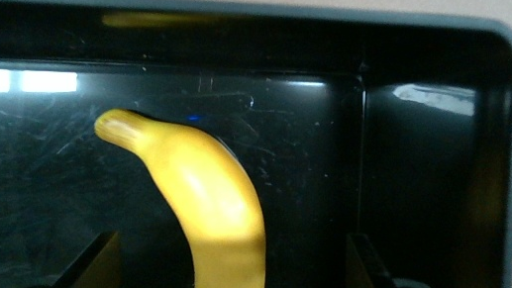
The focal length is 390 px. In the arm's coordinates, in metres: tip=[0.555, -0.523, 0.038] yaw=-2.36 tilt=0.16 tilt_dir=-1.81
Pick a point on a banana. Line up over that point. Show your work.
Banana: at (205, 185)
Where the gripper would land: (233, 254)
Gap right in the picture ≈ -0.011 m
Gap up in the picture ≈ 0.030 m
Picture right, in the arm's axes = (cos(yaw), sin(yaw)) = (cos(-2.36), sin(-2.36)) = (-0.710, -0.704)
Picture up, in the arm's axes = (-sin(yaw), cos(yaw)) = (0.704, -0.710)
Move = gap right × picture right + gap up × picture up = -0.011 × (-0.710, -0.704) + 0.030 × (0.704, -0.710) = (0.029, -0.014) m
Goal = tip + move = (0.555, -0.523) + (0.029, -0.014) = (0.584, -0.537) m
Length of the move = √(0.029² + (-0.014)²) = 0.032 m
Lined up before the move (within 0.02 m)? 0.032 ≥ 0.02, so no
